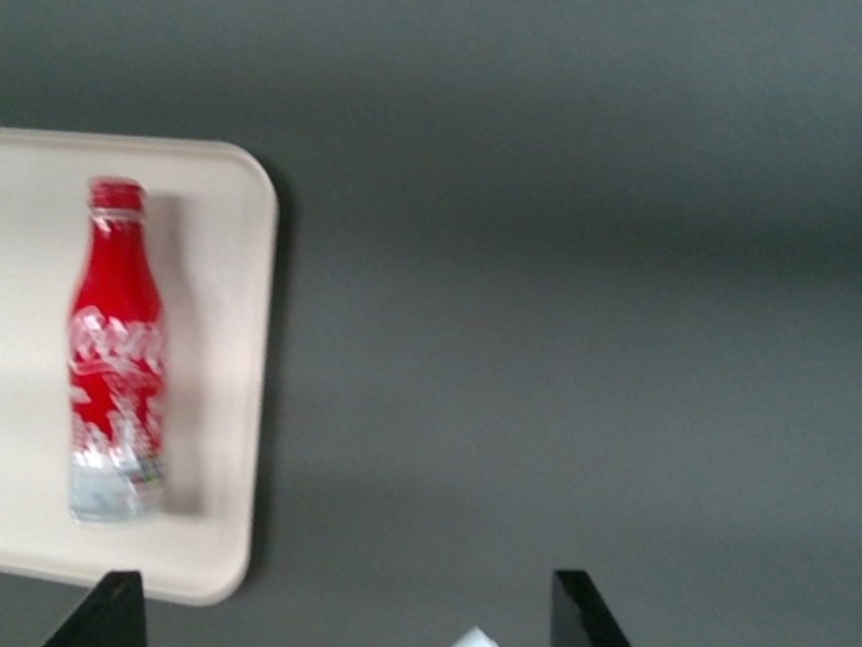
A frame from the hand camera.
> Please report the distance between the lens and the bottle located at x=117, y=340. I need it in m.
About 0.377 m from the camera.
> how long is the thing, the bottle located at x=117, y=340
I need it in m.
Roughly 0.190 m.
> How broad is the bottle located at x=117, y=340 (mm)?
Best guess: 51 mm.
